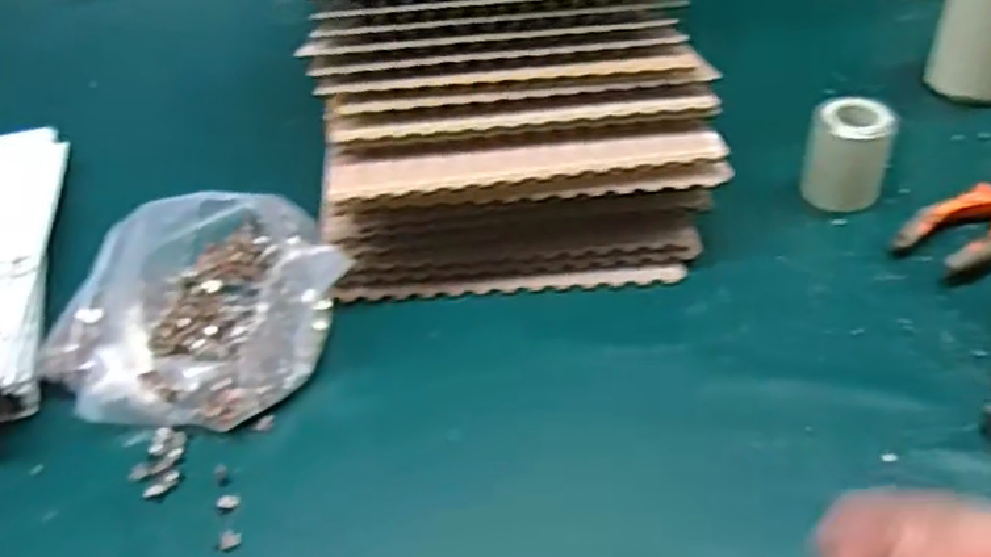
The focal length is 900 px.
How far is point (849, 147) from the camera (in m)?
0.592
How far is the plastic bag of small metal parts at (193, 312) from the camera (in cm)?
53.1
